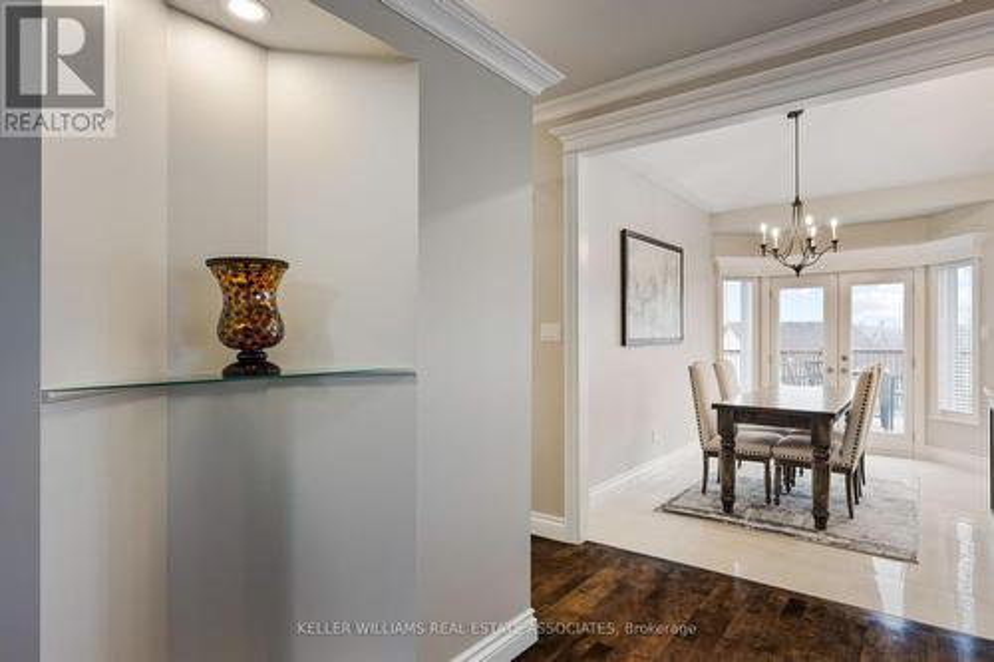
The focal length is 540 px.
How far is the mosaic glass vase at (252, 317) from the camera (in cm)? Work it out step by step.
Edges: (247, 256), (247, 376)
True size ≈ 30.7 cm
Size in pixels = 376 - 256 = 120 px
Depth = focal length · true size / size in pixels = 540 · 30.7 / 120 = 138.2 cm
